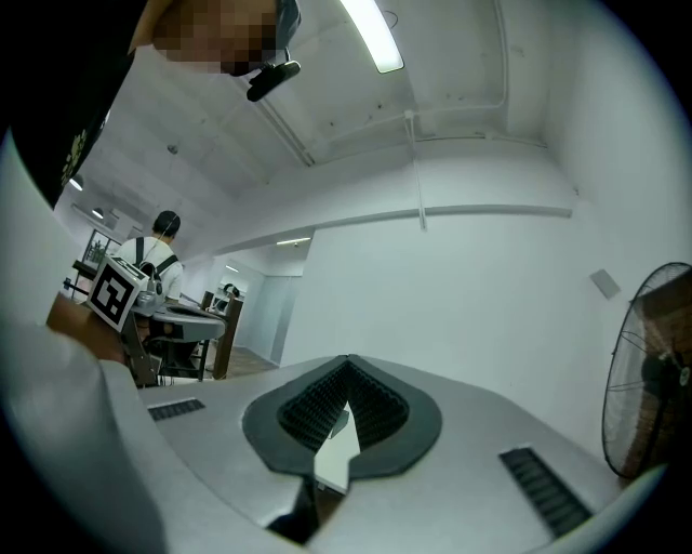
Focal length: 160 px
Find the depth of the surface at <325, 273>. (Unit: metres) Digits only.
1.337
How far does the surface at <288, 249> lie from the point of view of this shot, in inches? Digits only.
166.6
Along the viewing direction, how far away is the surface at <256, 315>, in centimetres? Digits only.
450.1
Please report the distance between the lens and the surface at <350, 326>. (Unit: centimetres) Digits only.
107.6
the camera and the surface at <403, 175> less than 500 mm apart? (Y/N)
N
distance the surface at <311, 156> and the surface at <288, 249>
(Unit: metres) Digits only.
2.681
